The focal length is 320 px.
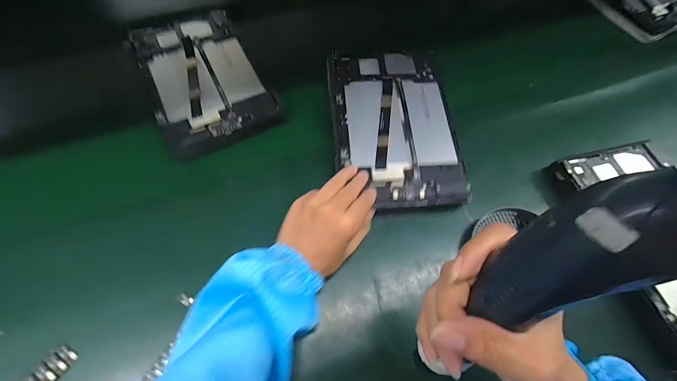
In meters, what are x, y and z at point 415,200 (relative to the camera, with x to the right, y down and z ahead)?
(0.087, 0.011, 0.360)

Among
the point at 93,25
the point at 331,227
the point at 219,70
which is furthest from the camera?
the point at 93,25

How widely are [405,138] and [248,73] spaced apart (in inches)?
9.42

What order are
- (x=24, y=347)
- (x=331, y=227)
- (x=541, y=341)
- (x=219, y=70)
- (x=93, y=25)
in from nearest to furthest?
(x=541, y=341), (x=331, y=227), (x=24, y=347), (x=219, y=70), (x=93, y=25)

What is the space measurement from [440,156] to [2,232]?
1.688ft

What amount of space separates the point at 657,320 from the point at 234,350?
0.401m

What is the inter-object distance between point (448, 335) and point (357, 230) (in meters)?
0.149

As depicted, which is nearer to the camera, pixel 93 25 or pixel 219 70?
pixel 219 70

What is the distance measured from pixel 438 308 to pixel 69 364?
341 mm

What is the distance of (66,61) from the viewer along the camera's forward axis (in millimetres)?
671

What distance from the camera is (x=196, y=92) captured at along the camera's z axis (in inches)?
16.93

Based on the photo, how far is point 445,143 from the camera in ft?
1.290

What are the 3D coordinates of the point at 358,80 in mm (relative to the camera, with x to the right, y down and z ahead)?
(27, -151, 435)

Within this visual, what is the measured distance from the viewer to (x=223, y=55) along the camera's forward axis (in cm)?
46.6

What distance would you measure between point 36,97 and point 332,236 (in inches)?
29.61

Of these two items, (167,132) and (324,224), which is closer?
(324,224)

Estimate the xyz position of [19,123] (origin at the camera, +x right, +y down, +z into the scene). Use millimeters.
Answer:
(-645, -136, 645)

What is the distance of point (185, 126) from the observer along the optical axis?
1.318ft

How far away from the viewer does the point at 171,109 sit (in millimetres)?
413

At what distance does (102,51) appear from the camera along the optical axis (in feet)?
2.288

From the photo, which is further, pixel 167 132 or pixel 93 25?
pixel 93 25

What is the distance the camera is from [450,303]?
18.0 centimetres

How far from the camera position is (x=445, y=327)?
0.165m
